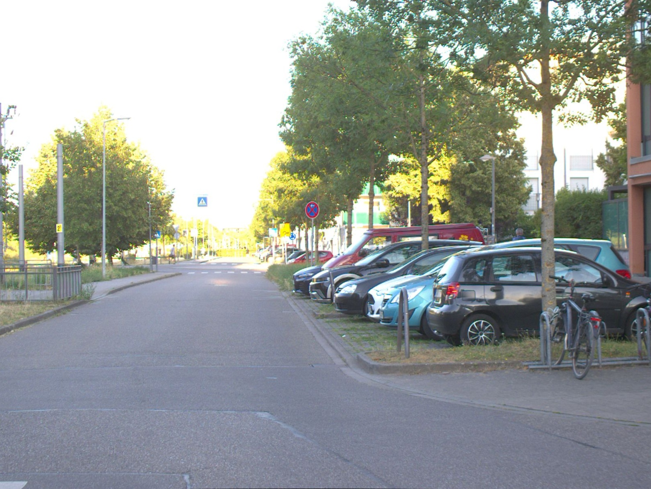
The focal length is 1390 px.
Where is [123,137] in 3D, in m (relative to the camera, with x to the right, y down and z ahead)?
(-11.20, -5.90, 77.20)

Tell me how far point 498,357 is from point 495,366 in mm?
634

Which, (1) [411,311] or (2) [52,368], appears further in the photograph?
(1) [411,311]

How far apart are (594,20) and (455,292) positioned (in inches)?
200

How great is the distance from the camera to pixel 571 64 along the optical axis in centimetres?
1698

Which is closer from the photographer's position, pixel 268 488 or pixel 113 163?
pixel 268 488

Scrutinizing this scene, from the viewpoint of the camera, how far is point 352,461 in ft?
34.2

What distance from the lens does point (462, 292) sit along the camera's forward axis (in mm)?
20392

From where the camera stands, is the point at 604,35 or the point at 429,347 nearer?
the point at 604,35

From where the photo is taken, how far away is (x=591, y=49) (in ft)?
55.1

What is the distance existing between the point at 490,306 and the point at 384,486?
36.5 ft

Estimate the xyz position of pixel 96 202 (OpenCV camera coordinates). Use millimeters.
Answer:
(-12458, -2246, 75575)

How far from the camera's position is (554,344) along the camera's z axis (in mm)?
17160

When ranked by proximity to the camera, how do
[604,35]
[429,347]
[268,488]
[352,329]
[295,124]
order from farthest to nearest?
1. [295,124]
2. [352,329]
3. [429,347]
4. [604,35]
5. [268,488]

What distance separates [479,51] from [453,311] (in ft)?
15.2

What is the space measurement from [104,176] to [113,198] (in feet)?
6.50

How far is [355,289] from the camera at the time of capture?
28222mm

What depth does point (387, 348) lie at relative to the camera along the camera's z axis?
2190 centimetres

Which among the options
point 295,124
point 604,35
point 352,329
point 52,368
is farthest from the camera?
point 295,124

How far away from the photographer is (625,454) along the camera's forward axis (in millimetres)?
10880

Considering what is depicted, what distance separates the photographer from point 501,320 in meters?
20.3

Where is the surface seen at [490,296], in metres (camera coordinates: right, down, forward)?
(2.40, 0.76, 20.30)

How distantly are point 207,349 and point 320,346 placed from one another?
7.14 feet
